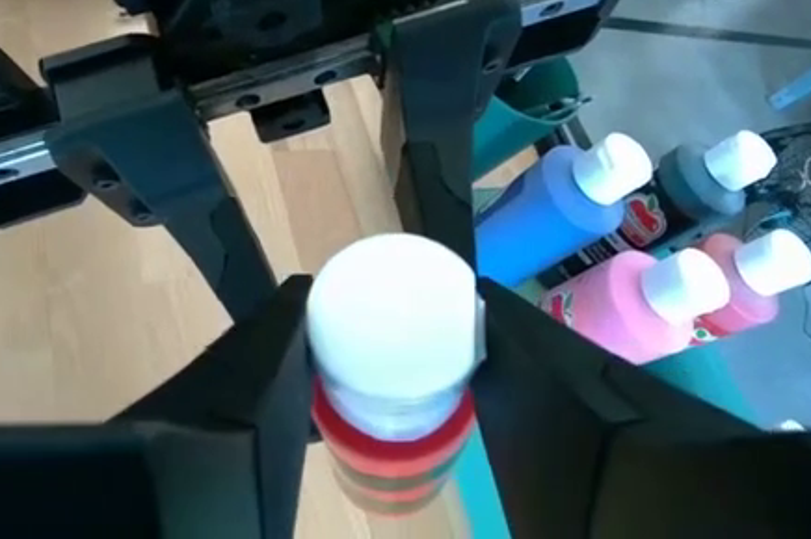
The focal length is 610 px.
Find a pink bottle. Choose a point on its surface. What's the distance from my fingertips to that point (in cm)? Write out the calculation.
Where the fingertips would meet: pixel (396, 303), depth: about 10.9 cm
Pink bottle: pixel (631, 303), depth: about 26.6 cm
Ahead = object depth - fingertip depth = 26.6 - 10.9 = 15.7 cm
Right of the fingertips: about 12.0 cm
Down from the fingertips: about 2.7 cm
Straight-line distance = sqrt(ahead^2 + right^2 + down^2) = sqrt(15.7^2 + 12.0^2 + 2.7^2) = 19.9 cm
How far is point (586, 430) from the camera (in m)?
0.064
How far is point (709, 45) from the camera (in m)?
2.722
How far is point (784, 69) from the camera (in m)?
2.919
